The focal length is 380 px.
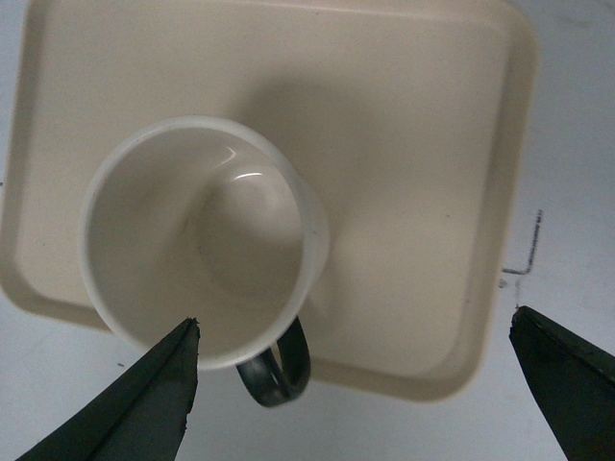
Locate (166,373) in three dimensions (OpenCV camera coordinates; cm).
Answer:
(-3.1, 3.1, 8.4)

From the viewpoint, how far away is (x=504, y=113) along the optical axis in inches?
7.90

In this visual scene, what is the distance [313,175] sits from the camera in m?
0.220

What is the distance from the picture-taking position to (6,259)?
0.851 feet

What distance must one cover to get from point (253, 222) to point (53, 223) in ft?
0.460

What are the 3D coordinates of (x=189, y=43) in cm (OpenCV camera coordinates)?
(-7.2, -11.7, 23.2)

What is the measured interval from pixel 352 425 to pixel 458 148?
6.69 inches

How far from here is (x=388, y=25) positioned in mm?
212

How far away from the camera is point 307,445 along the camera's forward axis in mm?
230

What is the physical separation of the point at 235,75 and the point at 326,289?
5.43 inches

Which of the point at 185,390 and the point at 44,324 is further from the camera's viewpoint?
the point at 44,324

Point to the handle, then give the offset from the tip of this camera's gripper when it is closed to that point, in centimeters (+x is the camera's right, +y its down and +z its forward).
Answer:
(277, 372), offset (-2.1, 3.5, 6.1)

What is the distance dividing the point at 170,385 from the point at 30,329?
240 mm

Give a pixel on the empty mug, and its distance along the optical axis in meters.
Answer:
(207, 241), 0.232 meters

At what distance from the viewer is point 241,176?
8.97 inches

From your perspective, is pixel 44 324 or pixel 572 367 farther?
pixel 44 324

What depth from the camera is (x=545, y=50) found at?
0.199 metres

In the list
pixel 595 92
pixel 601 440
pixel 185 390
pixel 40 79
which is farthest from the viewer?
pixel 40 79

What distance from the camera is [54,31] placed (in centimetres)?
24.9
